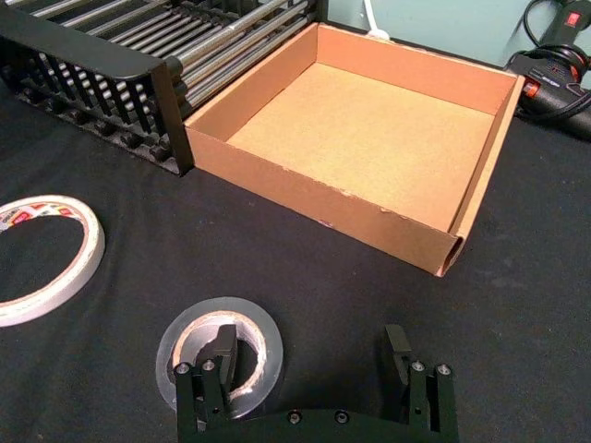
Question: So how far is the silver tape at x=268, y=341 from pixel x=461, y=176? A rough figure will do.
Answer: roughly 20 centimetres

Question: Estimate the extra distance from the camera to pixel x=530, y=98 compared with the silver tape at x=268, y=341. A rough figure will do.
Answer: roughly 13 centimetres

Question: Of pixel x=457, y=344 and pixel x=334, y=173, which lies nearer to the camera?
Answer: pixel x=457, y=344

